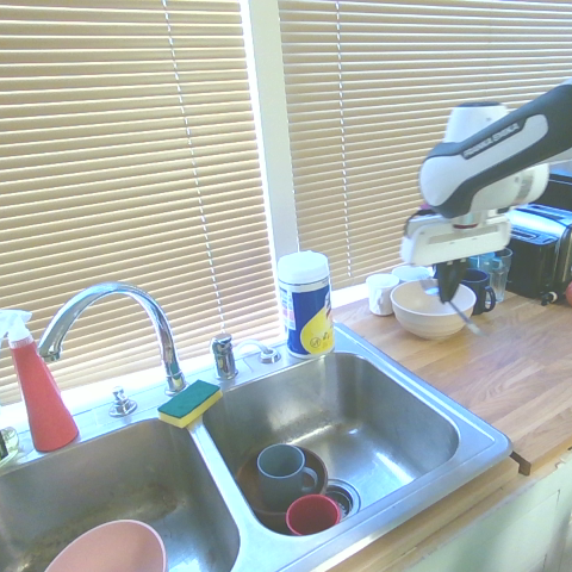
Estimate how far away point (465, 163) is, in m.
0.575
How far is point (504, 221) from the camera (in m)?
0.799
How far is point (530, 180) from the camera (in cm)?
62.6
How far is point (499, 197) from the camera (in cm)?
62.7
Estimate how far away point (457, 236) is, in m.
0.792
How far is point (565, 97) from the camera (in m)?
0.452
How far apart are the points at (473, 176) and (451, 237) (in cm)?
23.0
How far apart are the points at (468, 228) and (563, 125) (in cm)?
32.1
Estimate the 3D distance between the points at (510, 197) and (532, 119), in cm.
16.2
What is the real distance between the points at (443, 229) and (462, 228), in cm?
3.2
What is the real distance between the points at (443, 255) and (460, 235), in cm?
4.3
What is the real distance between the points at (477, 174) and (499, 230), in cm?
28.4
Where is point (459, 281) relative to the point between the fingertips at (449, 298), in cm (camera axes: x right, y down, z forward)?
1.0, -3.1, -3.0
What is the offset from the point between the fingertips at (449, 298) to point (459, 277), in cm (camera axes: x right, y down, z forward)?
0.8, -4.0, -3.6
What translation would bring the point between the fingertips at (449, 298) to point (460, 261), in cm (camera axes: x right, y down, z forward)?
0.5, -6.7, -5.4
